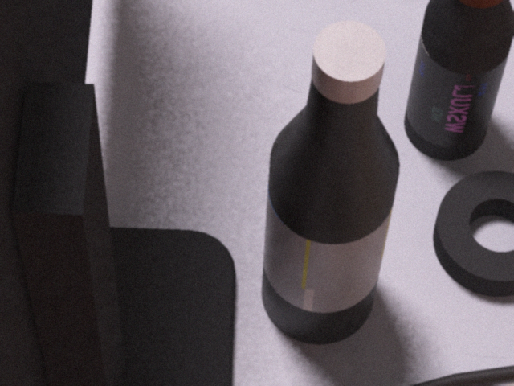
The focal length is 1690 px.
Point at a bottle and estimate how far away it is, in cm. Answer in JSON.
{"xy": [330, 194], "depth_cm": 75.1}
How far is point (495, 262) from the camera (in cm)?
88.7
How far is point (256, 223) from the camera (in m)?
0.92
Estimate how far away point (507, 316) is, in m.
0.89
